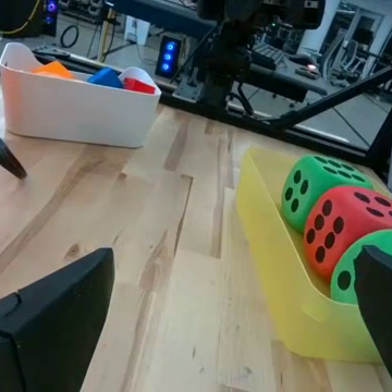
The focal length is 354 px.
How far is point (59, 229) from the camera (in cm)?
31.5
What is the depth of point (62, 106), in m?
0.432
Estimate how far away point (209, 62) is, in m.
0.667
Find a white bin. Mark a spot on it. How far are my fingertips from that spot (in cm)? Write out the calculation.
Where the fingertips would meet: at (232, 261), depth ~ 11.0 cm
White bin: at (71, 109), depth ~ 43.7 cm
Ahead = object depth - fingertip depth = 43.7 - 11.0 = 32.7 cm
Right of the fingertips ~ -17.0 cm
Down from the fingertips ~ -13.1 cm
Straight-line distance = sqrt(ahead**2 + right**2 + down**2) = sqrt(32.7**2 + (-17.0)**2 + (-13.1)**2) = 39.1 cm
